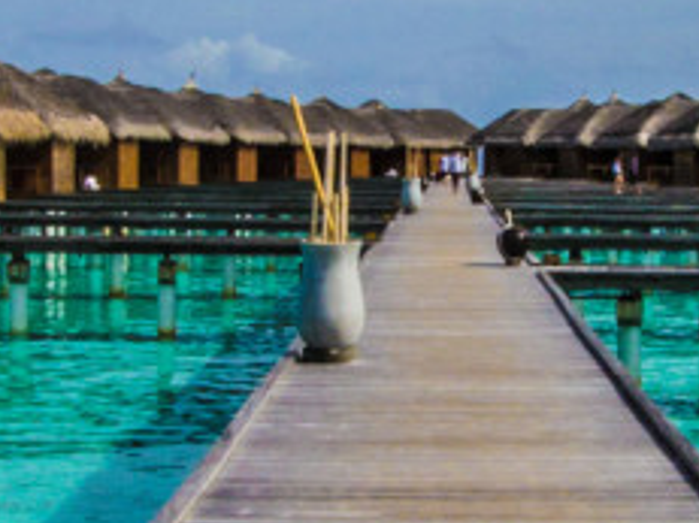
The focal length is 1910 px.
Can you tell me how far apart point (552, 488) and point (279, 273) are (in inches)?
1237

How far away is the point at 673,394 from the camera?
1885 centimetres

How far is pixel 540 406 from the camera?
1057 centimetres

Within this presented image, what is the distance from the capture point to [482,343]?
13.5 m

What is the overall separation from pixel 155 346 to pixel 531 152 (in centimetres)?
5048

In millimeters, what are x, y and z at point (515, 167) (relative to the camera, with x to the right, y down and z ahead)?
(6580, -3699, 75236)

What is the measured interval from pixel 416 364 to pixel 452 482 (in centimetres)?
395

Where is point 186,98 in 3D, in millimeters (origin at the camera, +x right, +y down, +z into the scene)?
(-4778, -4812, 57652)

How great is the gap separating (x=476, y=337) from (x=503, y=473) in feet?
17.3

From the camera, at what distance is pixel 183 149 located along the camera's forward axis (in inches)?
2286

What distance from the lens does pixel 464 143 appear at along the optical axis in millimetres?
70226

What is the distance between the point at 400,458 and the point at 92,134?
3642cm

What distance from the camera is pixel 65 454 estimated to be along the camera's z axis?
15.0 meters

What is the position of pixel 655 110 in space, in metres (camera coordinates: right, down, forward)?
(9.59, -4.76, 59.51)

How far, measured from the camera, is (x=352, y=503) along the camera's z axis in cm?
798

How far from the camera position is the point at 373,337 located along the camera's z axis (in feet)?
45.7

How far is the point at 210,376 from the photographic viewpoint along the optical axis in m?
20.4
